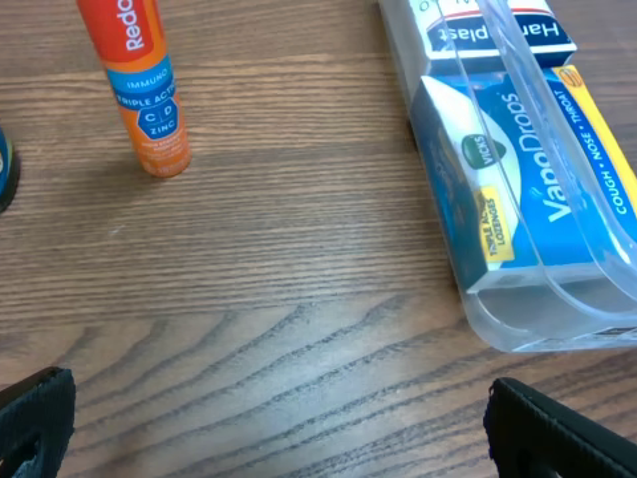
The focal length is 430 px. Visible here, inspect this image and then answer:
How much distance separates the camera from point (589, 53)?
11.84 inches

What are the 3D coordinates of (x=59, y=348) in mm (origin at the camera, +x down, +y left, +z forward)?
(47, 112, 176)

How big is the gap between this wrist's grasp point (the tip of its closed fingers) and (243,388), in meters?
0.091

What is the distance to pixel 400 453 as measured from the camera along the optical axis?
0.571ft

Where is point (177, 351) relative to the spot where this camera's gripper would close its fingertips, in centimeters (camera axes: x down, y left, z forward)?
(1.5, 5.2, 8.7)

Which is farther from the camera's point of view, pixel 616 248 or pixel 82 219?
pixel 82 219

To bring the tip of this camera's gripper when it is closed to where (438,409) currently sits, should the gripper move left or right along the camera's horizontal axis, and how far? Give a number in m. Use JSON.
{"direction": "right", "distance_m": 0.059}

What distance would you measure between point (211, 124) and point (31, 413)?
19.3cm

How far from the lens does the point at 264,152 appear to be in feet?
0.775

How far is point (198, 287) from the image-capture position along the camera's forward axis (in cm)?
19.6

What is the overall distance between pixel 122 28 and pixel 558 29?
214mm

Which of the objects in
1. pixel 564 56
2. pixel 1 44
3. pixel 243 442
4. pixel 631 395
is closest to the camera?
pixel 243 442

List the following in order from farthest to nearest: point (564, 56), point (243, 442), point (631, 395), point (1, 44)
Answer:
1. point (1, 44)
2. point (564, 56)
3. point (631, 395)
4. point (243, 442)

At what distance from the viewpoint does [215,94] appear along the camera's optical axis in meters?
0.252

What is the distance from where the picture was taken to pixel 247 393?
0.582ft

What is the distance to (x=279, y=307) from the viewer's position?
0.196 m

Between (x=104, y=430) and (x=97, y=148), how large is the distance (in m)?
0.145

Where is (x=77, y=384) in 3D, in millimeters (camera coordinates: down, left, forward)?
(61, 100, 170)

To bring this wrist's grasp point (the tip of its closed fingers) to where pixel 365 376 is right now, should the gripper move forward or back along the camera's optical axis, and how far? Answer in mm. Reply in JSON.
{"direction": "forward", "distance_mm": 92}

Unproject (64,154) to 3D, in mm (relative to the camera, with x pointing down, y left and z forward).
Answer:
(-46, 138, 221)

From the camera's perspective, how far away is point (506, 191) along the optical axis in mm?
191

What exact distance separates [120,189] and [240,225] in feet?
0.219

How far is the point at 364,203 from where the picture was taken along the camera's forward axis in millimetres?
227

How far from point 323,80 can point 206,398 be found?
0.194m

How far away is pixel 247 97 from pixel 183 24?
0.079 meters

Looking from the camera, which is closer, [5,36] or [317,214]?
[317,214]

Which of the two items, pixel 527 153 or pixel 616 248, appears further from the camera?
pixel 527 153
